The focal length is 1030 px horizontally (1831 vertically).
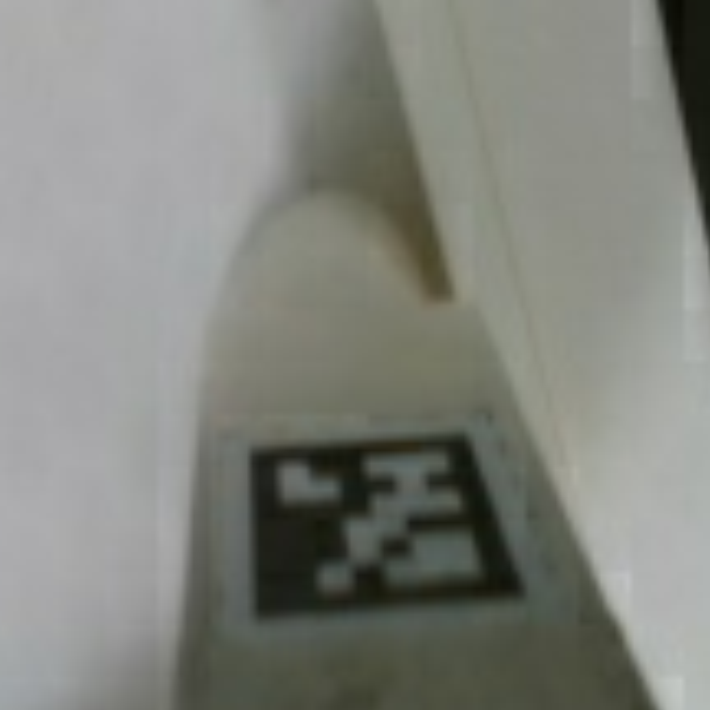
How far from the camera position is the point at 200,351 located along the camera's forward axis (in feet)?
0.47

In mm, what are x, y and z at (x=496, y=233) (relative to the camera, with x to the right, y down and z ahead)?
(16, -8, 117)

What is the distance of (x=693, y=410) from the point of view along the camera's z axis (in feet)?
0.40

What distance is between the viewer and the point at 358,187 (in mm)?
140

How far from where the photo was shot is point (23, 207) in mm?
136

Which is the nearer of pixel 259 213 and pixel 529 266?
pixel 529 266

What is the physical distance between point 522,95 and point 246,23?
40mm

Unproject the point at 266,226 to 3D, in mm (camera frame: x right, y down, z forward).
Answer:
(-12, -10, 139)

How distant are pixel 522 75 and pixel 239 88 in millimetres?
41

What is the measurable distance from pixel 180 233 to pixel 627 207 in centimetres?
5.8

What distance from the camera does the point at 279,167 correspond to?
0.14 m

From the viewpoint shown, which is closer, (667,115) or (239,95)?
(667,115)

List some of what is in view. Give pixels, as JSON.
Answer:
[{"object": "leg", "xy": [384, 562]}]

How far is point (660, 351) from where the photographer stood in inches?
4.76

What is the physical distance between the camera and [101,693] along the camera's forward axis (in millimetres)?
150

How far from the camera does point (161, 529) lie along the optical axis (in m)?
0.15

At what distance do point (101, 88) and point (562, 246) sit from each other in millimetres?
60
